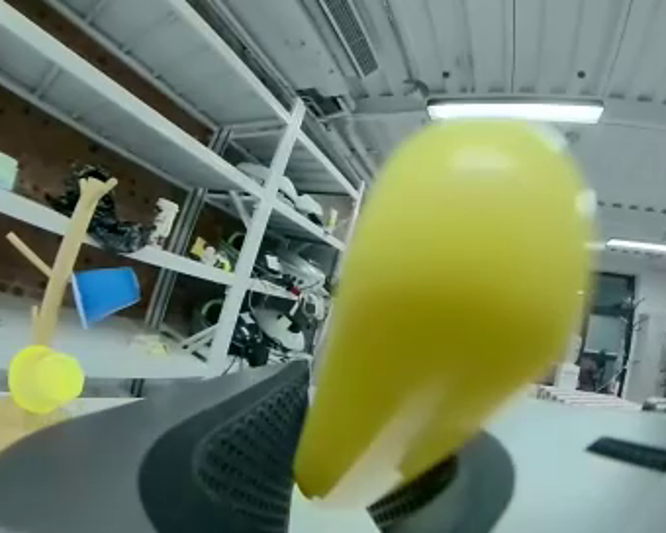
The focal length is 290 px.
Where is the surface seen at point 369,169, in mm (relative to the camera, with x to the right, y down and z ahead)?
(431, -1116, 3280)

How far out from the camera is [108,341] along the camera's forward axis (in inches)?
41.29

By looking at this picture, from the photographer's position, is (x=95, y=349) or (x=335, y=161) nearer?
(x=95, y=349)

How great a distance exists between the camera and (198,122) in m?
1.59

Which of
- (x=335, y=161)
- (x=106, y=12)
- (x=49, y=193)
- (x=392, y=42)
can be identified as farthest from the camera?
(x=335, y=161)

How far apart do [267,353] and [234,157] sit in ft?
4.37

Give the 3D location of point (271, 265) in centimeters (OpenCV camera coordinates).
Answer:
(-34.1, -0.1, 162.2)

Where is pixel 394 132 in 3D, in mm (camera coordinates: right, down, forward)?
(698, -1457, 2994)

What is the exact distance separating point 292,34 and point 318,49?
8.10 inches

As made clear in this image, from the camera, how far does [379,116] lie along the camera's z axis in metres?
2.42

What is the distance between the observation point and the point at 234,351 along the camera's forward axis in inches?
59.85

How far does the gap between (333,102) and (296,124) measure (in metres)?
1.06

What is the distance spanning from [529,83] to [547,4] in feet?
2.39

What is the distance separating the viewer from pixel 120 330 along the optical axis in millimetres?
1250

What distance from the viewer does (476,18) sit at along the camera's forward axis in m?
1.42

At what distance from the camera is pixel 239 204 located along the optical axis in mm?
1451

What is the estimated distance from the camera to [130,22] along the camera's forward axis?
83.1 centimetres

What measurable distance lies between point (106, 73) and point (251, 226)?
110.0 cm

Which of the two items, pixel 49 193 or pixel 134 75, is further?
pixel 134 75

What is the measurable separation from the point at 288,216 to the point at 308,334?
0.96 m

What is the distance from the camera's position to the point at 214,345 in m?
1.30

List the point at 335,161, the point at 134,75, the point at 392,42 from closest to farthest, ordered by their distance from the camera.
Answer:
the point at 134,75 < the point at 392,42 < the point at 335,161
